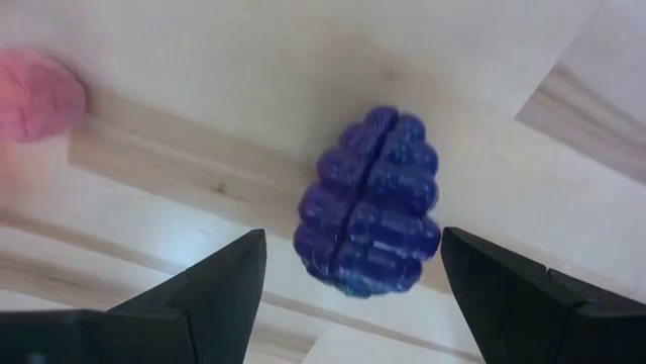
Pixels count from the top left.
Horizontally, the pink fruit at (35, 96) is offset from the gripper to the left.
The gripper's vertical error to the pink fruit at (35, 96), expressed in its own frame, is 4.6cm up.
